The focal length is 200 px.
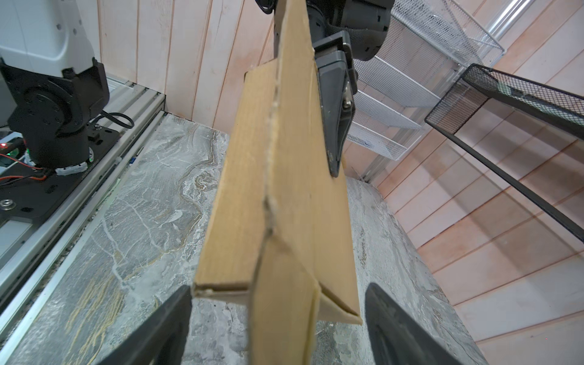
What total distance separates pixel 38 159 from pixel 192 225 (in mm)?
209

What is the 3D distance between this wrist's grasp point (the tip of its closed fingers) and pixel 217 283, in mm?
29

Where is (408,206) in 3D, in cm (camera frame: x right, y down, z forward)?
(40.6, 8.1, 63.3)

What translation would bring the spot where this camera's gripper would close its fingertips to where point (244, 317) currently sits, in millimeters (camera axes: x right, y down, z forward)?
(-43, 122, 177)

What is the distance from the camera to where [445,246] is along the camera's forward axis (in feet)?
1.70

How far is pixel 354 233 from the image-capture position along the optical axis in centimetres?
49.9

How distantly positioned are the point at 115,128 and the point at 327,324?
50.9 centimetres

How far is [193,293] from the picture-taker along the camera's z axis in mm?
84

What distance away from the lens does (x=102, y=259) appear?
249 mm

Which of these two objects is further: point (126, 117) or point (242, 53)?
point (242, 53)

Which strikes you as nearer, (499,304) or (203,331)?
(203,331)

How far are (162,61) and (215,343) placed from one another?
0.59 meters

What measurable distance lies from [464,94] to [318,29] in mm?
499

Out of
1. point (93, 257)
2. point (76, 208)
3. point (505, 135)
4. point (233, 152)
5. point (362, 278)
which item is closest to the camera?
point (233, 152)

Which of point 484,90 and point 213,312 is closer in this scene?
point 213,312

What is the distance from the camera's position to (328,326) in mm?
309

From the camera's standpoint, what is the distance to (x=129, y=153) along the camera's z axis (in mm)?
402

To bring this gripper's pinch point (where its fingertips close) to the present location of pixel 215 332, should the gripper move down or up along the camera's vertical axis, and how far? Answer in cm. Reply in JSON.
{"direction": "down", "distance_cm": 12.4}

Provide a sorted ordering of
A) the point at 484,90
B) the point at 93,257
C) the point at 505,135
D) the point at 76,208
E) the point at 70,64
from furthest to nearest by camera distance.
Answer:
the point at 505,135, the point at 484,90, the point at 76,208, the point at 93,257, the point at 70,64

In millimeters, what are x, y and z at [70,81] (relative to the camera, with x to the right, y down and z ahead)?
(-221, -97, 218)

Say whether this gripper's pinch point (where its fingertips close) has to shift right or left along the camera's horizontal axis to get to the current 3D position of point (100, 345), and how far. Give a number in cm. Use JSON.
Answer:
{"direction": "left", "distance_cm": 17.3}

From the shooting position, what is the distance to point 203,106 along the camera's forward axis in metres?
0.60

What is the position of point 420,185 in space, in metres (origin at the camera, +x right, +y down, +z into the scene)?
(0.434, 0.020, 0.619)

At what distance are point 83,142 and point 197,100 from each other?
34.7cm

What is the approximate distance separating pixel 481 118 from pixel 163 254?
0.76m

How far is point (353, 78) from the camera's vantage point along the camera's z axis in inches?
7.77

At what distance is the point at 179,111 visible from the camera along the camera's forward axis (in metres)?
0.60
